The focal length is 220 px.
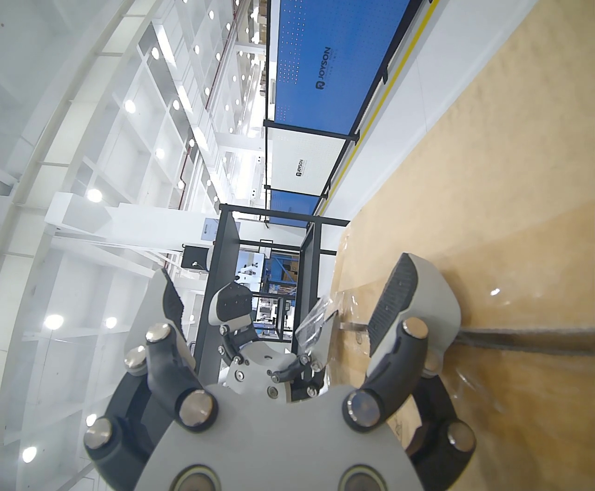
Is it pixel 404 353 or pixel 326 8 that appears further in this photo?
pixel 326 8

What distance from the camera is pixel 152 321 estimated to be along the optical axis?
3.43 inches

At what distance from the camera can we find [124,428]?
0.063 m

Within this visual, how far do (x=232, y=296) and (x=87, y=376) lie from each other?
215.42 inches

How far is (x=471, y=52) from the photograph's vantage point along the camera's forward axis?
3.505ft

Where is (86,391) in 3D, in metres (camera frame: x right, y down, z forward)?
(-3.663, 2.533, 3.738)

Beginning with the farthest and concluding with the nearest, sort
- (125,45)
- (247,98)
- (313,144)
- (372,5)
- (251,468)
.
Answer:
(247,98) → (125,45) → (313,144) → (372,5) → (251,468)

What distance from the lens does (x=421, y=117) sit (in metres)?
1.476

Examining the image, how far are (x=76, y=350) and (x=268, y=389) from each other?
5110 mm

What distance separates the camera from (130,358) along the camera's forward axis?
0.074 meters

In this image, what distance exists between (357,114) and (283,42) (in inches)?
39.32

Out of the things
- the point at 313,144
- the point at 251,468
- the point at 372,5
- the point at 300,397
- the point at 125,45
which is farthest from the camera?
the point at 125,45

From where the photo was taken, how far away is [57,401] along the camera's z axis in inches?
124.87

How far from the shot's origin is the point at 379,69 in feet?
6.350

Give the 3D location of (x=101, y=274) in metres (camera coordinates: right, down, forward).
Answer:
(-3.461, 0.484, 3.907)

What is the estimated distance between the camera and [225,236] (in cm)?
78.9

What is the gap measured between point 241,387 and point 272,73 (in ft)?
7.983

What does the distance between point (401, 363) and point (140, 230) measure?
14.402 ft

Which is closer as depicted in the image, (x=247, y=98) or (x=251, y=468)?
(x=251, y=468)

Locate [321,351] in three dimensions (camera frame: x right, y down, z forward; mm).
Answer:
(25, 100, 213)

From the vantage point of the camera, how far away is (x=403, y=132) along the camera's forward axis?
1.669 metres

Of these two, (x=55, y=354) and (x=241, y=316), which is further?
(x=55, y=354)

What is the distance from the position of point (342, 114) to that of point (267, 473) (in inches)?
108.65
